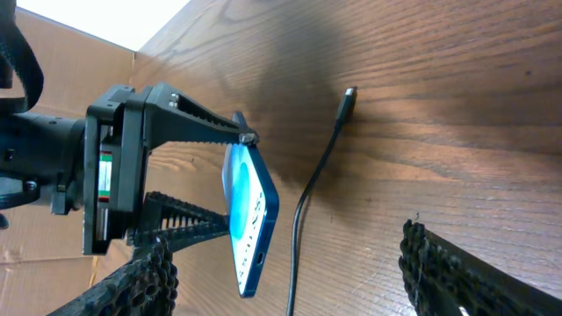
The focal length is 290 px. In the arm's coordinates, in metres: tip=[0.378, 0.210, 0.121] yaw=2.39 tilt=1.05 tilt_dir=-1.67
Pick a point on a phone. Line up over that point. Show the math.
Phone: pixel (250, 192)
Going straight down, the gripper lands at: (427, 258)
Error right in the picture ~ -0.065 m
Error up in the picture ~ 0.038 m
Picture right, in the arm's axes = (cos(yaw), sin(yaw)) = (cos(2.39), sin(2.39)) = (-0.731, 0.683)
Picture up, in the arm's axes = (-sin(yaw), cos(yaw)) = (-0.683, -0.731)
Move = error right * picture right + error up * picture up = -0.065 * (-0.731, 0.683) + 0.038 * (-0.683, -0.731) = (0.022, -0.072) m
New position = tip + move = (0.378, 0.210) + (0.022, -0.072) = (0.400, 0.138) m
Distance to move = sqrt(0.022**2 + (-0.072)**2) = 0.075 m
Lined up already (within 0.02 m)? 0.075 >= 0.02, so no
